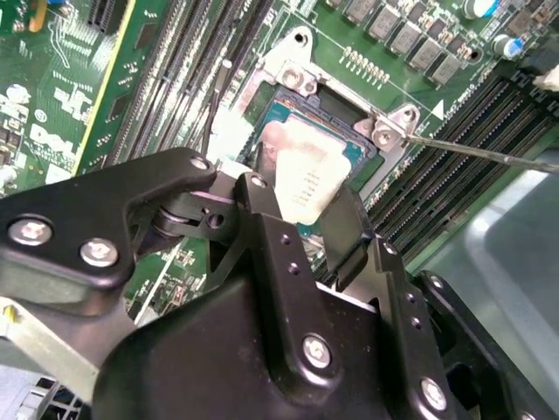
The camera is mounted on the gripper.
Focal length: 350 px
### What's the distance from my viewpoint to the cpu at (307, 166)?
about 15.3 cm

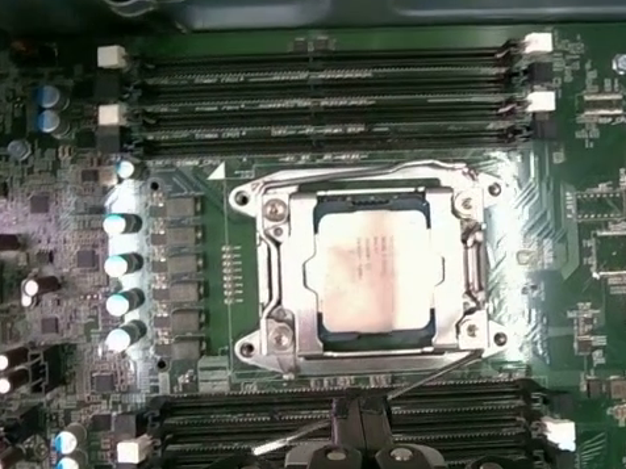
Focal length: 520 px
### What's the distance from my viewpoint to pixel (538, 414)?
about 18.7 cm

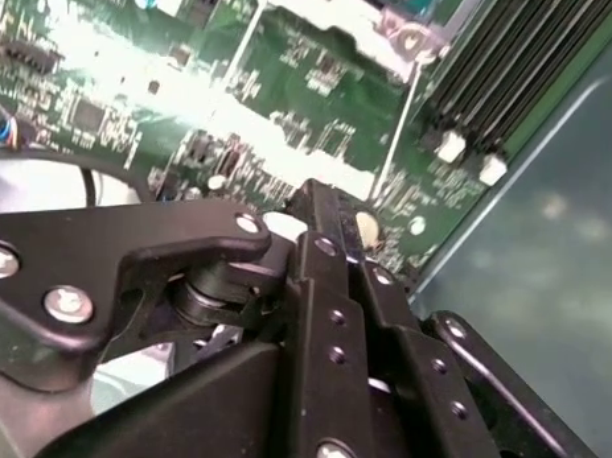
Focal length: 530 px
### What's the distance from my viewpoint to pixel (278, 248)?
about 12.7 cm

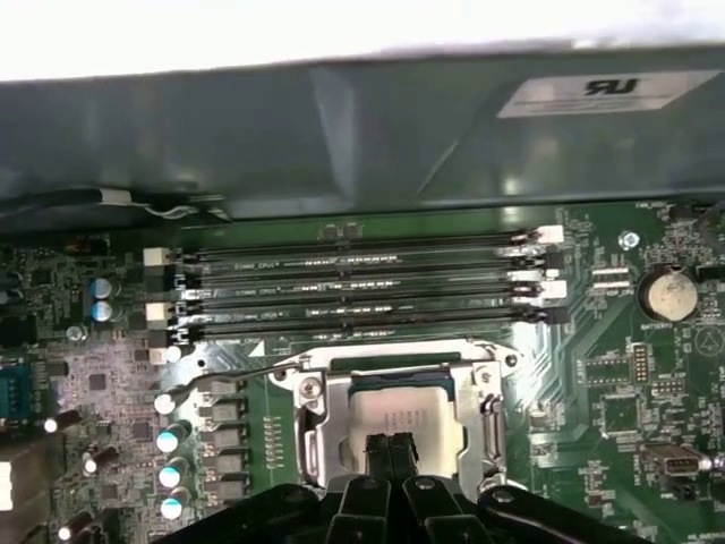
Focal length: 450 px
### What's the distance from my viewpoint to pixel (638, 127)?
about 9.5 cm

